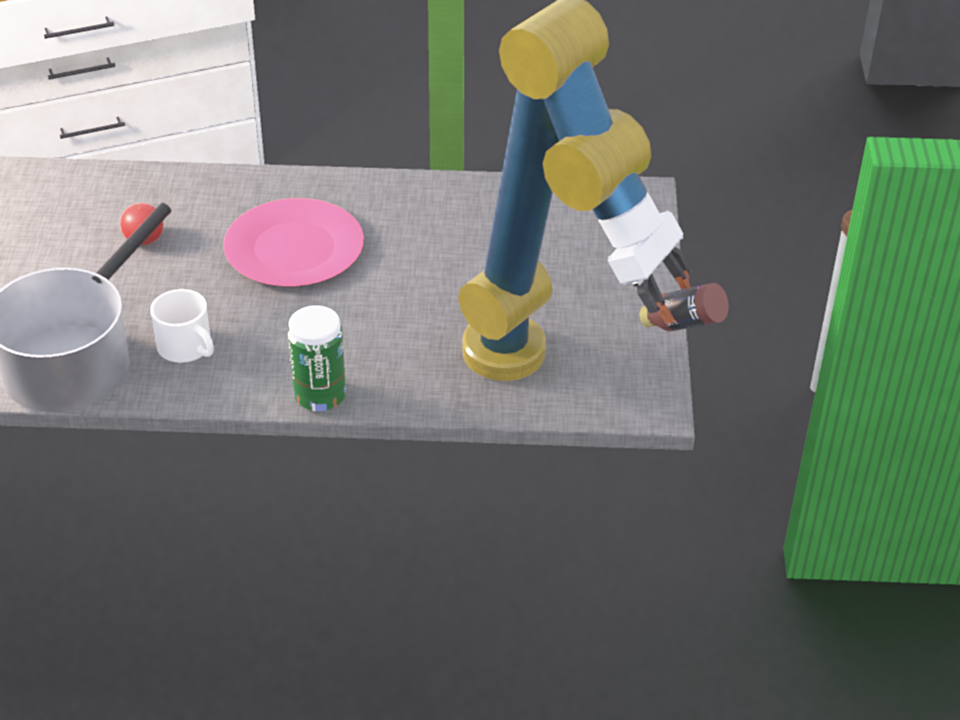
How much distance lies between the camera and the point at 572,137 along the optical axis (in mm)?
2148

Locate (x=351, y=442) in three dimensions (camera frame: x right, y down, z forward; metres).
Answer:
(-0.265, 0.170, 3.446)

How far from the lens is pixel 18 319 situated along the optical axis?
2570mm

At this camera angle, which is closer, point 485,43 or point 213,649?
point 213,649

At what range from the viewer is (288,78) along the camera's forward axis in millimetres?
4424

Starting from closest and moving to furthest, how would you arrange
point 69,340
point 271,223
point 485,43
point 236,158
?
1. point 69,340
2. point 271,223
3. point 236,158
4. point 485,43

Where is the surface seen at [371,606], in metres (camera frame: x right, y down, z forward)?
(-0.203, 0.462, 3.133)

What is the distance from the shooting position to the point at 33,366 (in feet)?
7.951

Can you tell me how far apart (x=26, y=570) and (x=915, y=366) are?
66.40 inches

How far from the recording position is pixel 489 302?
8.055ft

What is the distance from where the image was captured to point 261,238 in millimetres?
2788

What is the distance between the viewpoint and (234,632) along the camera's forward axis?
3.086 meters

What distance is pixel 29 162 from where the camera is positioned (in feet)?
9.656

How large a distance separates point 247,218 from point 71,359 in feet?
1.626

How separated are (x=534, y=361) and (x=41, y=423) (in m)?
0.745

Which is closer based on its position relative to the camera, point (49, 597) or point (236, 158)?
point (49, 597)

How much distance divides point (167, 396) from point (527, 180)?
0.655 metres
